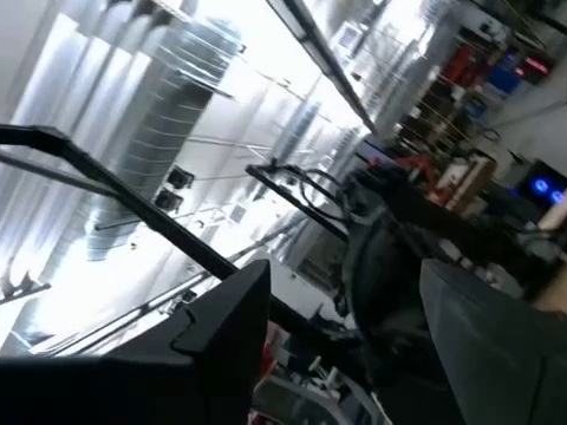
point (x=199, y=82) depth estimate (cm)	274
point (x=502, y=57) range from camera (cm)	444
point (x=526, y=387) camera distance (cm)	6
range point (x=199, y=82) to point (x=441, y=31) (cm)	340
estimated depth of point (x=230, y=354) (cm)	7
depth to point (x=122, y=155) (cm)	264
